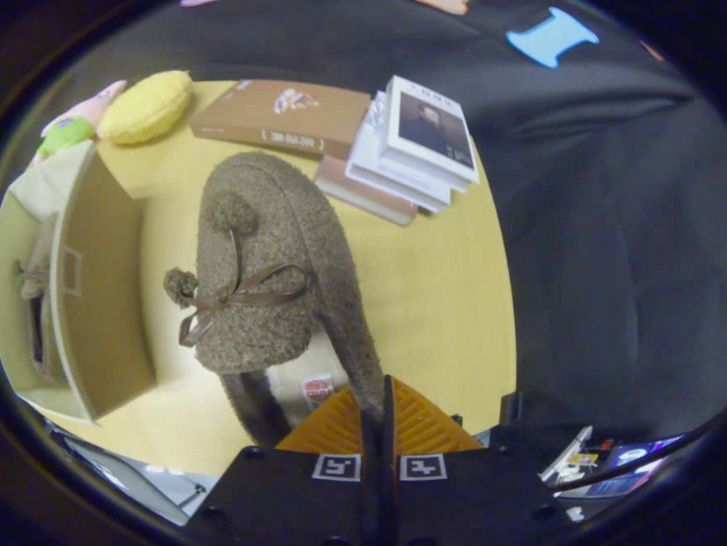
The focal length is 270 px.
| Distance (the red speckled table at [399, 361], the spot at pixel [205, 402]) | Not in the image. |
| pixel of the yellow table | [427, 303] |
